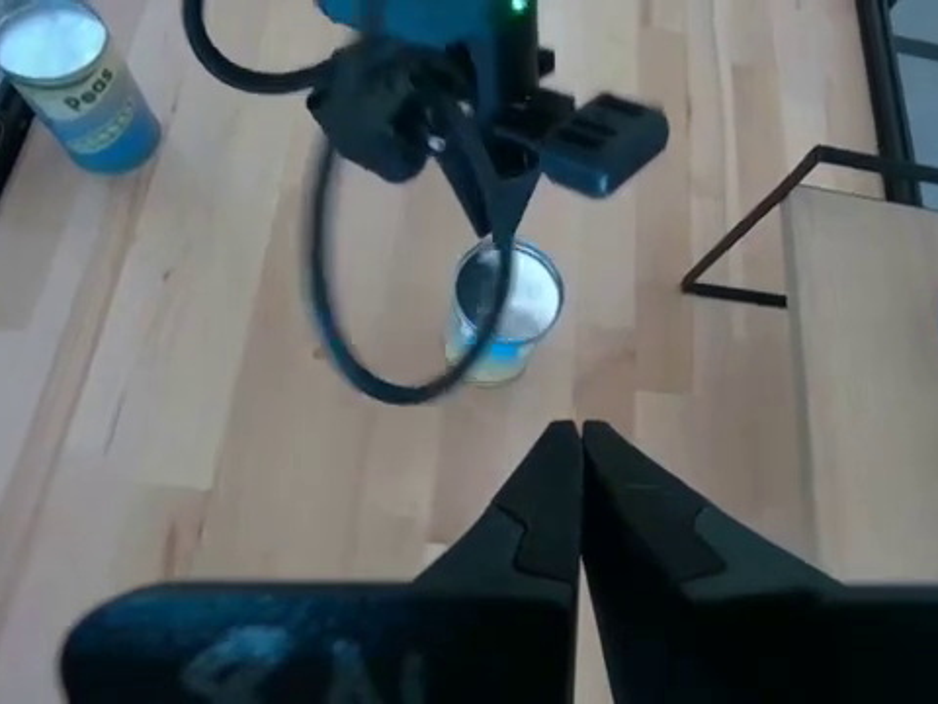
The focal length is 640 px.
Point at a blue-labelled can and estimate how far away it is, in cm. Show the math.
Location: (53, 51)
Opposite edges: (38, 116), (118, 53)
Apparent size = √((118 − 38)² + (116 − 53)²) = 102 px
Physical size ≈ 6.7 cm
Depth = focal length × physical size / apparent size = 640 × 6.7 / 102 = 42.0 cm
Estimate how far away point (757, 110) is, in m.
0.594
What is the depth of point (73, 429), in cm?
40.5
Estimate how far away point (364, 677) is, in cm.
3.5
